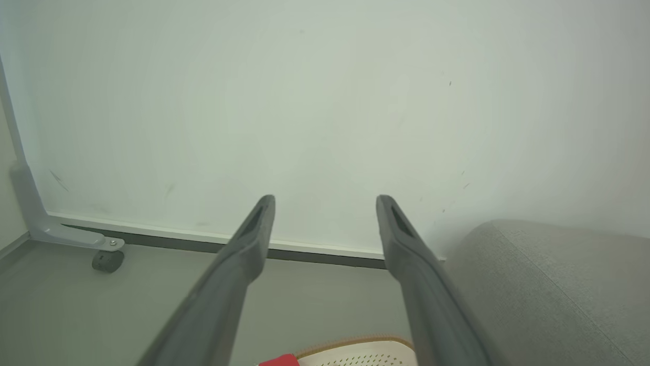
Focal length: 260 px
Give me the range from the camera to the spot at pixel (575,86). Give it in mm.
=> 628 millimetres
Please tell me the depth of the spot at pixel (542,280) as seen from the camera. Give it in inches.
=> 18.9 inches
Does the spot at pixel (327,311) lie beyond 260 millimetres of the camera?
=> yes
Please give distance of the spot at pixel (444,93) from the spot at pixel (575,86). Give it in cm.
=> 35.5 centimetres
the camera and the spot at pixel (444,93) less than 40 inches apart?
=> yes
